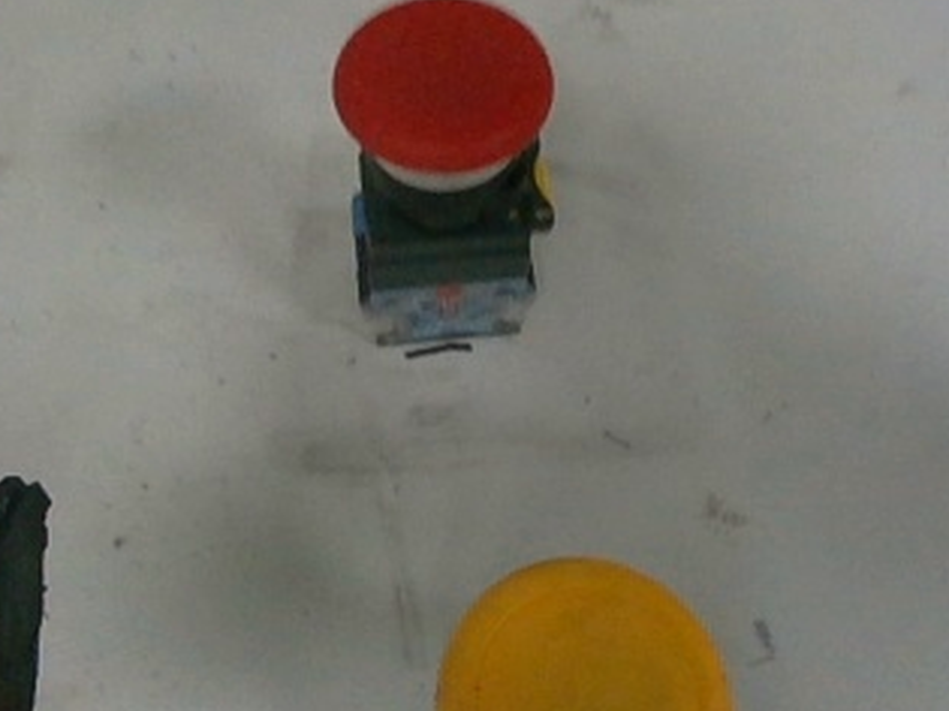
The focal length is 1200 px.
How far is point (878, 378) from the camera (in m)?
0.255
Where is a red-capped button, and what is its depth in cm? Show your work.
Location: (444, 85)
Opposite edges: (335, 84), (552, 84)
Size in pixels = 552 - 335 = 217 px
True size: about 3.7 cm
Depth = focal length * true size / size in pixels = 1200 * 3.7 / 217 = 20.5 cm
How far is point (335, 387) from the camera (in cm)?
25.7
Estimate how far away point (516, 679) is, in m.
0.154
